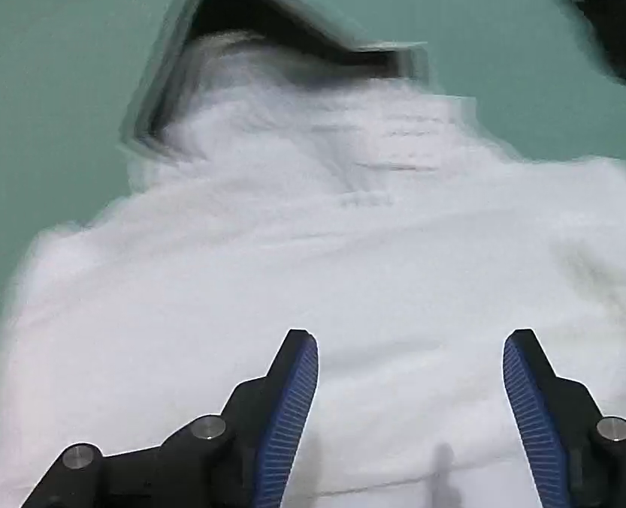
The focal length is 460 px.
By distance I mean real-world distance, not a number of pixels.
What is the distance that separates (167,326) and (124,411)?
5.3cm

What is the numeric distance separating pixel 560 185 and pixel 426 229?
0.354 ft

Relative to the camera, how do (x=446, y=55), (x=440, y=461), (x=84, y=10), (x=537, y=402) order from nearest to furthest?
(x=537, y=402), (x=440, y=461), (x=446, y=55), (x=84, y=10)

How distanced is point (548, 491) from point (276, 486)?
0.05 metres

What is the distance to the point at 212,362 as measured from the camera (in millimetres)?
233

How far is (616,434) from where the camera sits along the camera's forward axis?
0.07 metres

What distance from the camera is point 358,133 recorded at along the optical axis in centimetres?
31.5

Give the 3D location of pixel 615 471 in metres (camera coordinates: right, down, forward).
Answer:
(0.048, 0.038, 0.059)

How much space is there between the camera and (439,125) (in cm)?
30.7

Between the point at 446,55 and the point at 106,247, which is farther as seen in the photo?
the point at 446,55

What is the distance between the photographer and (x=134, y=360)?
23.5 cm

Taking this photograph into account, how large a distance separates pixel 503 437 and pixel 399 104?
0.23m

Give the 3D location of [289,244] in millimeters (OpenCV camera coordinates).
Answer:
(-14, -5, 269)

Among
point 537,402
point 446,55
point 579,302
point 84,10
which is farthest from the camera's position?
point 84,10

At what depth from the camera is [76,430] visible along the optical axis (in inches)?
8.36

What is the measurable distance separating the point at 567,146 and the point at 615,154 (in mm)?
48

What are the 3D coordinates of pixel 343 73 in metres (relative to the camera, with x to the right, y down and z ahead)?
(0.019, -0.135, 0.331)

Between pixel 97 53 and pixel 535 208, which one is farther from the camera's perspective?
pixel 97 53

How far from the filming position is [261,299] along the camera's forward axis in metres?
0.25

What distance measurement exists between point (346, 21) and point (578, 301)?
35.9cm

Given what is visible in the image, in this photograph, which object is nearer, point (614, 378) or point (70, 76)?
point (614, 378)

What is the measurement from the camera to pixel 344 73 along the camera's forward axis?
33.1 cm

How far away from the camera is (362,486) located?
0.20 metres
